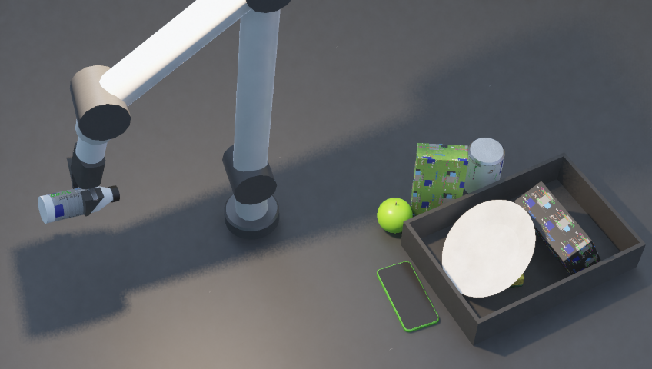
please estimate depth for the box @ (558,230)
2.03 m

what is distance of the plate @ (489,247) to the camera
2.08 m

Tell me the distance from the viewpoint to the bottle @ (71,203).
1.94 m

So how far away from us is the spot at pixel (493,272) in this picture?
2.05 m

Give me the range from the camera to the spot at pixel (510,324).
2.00 m

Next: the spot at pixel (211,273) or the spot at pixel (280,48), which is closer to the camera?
the spot at pixel (211,273)

